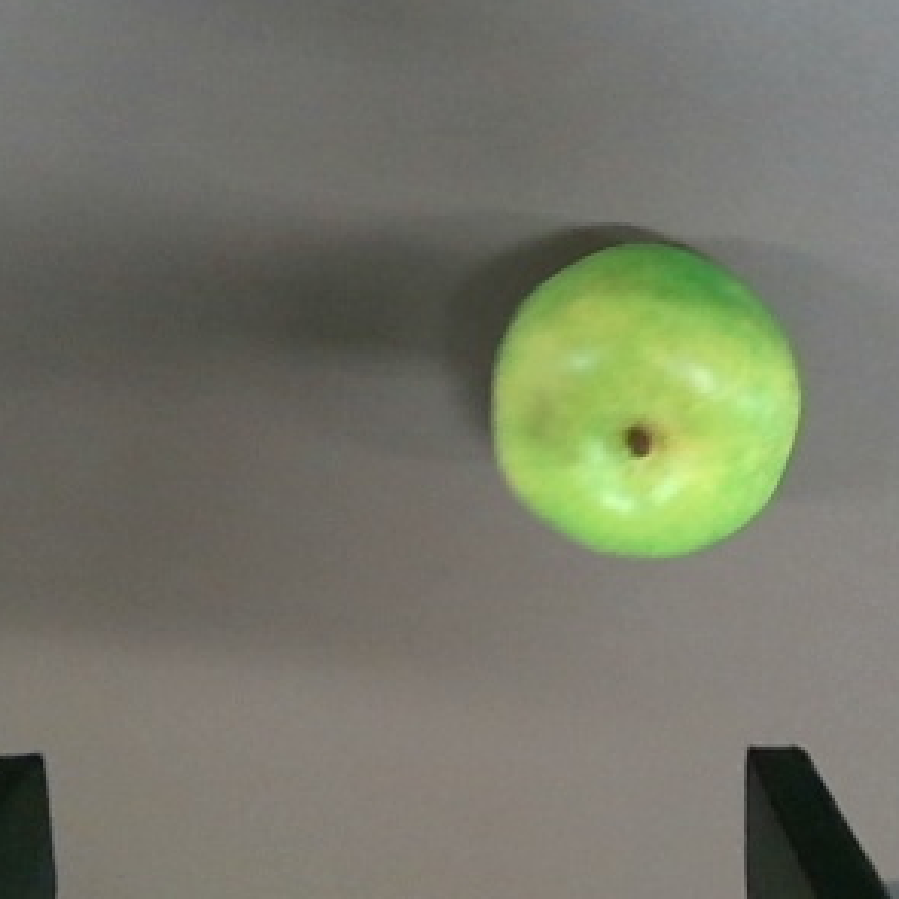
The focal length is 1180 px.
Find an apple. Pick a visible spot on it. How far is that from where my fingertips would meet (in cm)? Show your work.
Where the fingertips would meet: pixel (398, 772), depth: about 16.4 cm
Apple: pixel (647, 397), depth: about 29.5 cm
Ahead = object depth - fingertip depth = 29.5 - 16.4 = 13.1 cm
Right of the fingertips: about 5.4 cm
Down from the fingertips: about -4.6 cm
Total distance = sqrt(ahead^2 + right^2 + down^2) = sqrt(13.1^2 + 5.4^2 + (-4.6)^2) = 14.9 cm
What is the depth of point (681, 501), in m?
0.300
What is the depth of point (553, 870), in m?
0.438
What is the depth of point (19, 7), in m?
0.335
